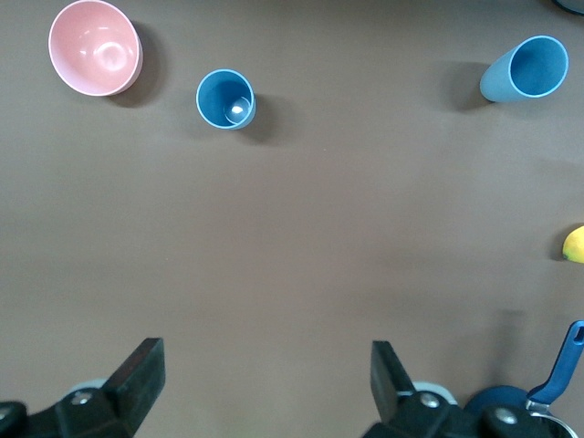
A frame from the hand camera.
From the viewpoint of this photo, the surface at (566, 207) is 60.1 centimeters away.
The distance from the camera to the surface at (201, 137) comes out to 59.4 centimeters.
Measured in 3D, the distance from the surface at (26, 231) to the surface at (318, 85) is 57.4 centimeters.
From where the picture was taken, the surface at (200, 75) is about 57.7 centimeters away.
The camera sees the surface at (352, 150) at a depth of 59.2 centimeters.
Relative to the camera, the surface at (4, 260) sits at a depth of 63.8 centimeters.
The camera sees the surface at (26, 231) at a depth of 62.7 centimeters.
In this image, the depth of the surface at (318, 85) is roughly 57.6 centimeters.
